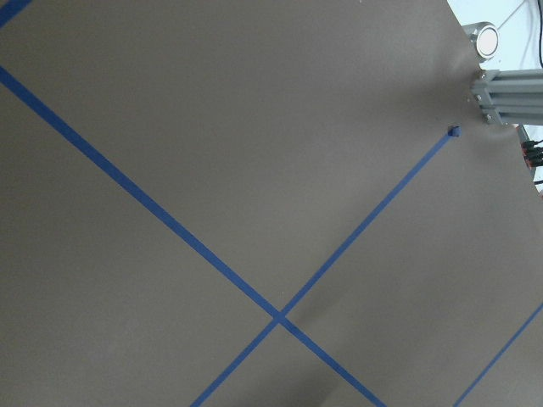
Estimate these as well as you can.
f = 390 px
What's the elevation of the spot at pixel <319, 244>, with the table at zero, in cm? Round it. approx. 0 cm
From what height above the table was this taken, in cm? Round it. approx. 39 cm
